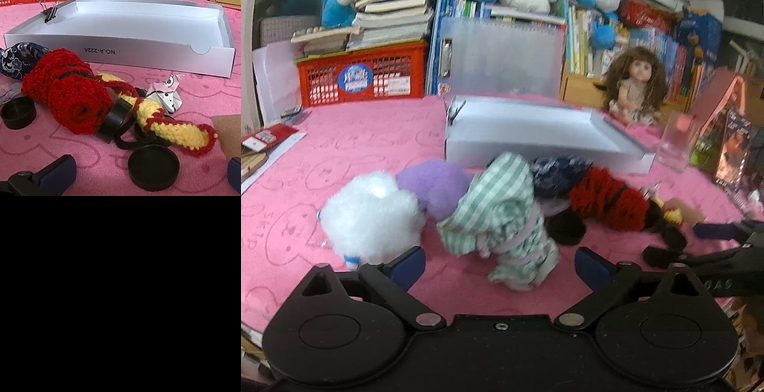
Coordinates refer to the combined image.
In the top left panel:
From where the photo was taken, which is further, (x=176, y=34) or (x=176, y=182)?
(x=176, y=34)

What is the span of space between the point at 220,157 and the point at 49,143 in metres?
0.130

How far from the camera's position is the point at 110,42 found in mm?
260

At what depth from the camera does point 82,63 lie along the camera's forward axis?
197mm

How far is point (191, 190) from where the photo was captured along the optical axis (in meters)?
0.139

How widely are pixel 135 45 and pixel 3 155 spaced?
171mm

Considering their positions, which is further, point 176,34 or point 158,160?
point 176,34

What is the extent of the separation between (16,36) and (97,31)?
0.130 metres

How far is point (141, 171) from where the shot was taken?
0.149 meters

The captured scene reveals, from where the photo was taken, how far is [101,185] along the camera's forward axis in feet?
0.485

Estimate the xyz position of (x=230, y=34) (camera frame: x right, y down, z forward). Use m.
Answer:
(0.135, -0.080, 0.269)

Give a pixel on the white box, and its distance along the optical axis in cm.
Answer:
[125, 39], 25.2 cm

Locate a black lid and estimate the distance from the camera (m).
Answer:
[153, 168], 0.150 m

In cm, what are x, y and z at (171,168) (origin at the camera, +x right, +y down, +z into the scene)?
(3.2, 4.6, 14.7)

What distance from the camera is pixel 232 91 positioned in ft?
0.735

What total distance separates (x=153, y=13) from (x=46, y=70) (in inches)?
12.38

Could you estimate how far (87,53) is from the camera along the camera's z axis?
27.7 cm

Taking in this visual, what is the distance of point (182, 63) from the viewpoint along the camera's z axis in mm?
250

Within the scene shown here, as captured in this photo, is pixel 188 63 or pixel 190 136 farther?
pixel 188 63
